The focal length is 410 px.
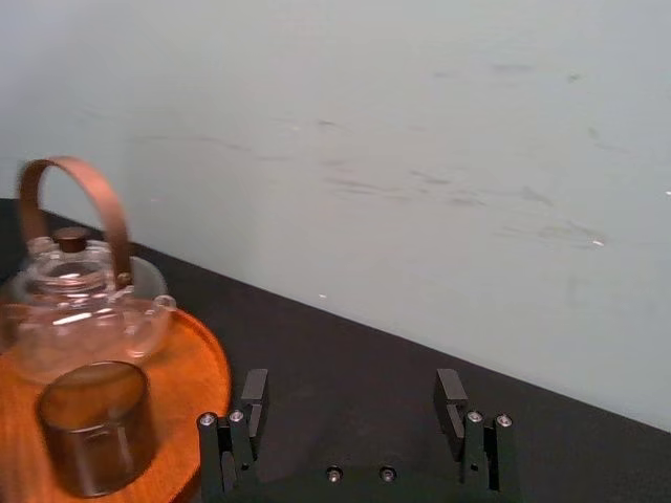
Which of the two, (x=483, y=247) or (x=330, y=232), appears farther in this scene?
(x=330, y=232)

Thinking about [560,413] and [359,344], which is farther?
[359,344]

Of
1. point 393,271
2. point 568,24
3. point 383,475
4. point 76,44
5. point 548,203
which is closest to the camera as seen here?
point 383,475

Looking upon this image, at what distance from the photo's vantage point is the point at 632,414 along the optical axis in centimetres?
37.6

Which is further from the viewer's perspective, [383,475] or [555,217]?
[555,217]

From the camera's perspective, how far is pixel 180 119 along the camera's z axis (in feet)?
1.743

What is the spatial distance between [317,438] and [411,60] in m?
0.337

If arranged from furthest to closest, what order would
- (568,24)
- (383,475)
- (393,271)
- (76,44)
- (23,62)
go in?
(23,62) → (76,44) → (393,271) → (568,24) → (383,475)

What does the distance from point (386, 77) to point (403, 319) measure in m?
0.253

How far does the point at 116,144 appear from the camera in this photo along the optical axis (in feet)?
2.005

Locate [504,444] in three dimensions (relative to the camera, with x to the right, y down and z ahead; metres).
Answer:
(0.058, 0.065, 0.143)

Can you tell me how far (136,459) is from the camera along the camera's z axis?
0.277 m

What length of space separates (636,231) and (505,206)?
101 millimetres

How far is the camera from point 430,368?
1.404 feet

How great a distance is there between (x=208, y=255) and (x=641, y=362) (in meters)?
0.517

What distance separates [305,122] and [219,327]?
0.248 metres

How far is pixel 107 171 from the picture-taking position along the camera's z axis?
0.644m

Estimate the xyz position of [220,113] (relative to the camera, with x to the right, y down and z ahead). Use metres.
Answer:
(-0.141, -0.174, 0.496)

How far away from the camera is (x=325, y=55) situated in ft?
1.335

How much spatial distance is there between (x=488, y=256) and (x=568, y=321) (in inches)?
3.65

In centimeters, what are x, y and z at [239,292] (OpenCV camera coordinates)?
(-13.0, 4.6, 54.6)

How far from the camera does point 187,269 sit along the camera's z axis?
595 millimetres

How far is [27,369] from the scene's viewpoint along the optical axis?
1.119ft
